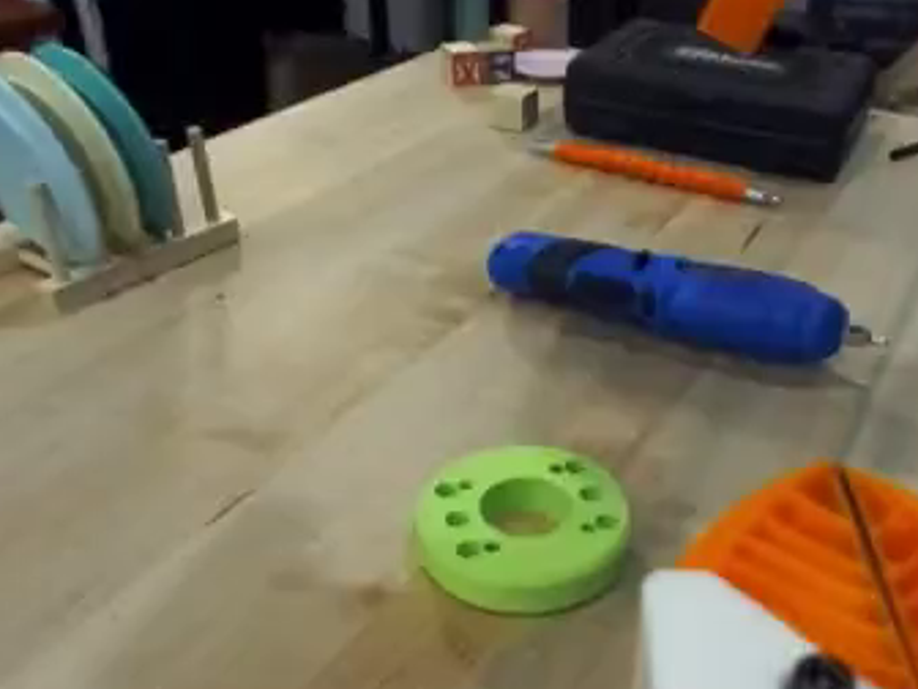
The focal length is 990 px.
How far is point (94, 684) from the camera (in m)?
0.349
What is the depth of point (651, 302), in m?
0.546
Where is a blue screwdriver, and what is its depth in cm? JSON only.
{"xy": [733, 310], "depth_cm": 53.1}
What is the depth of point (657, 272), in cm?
54.8
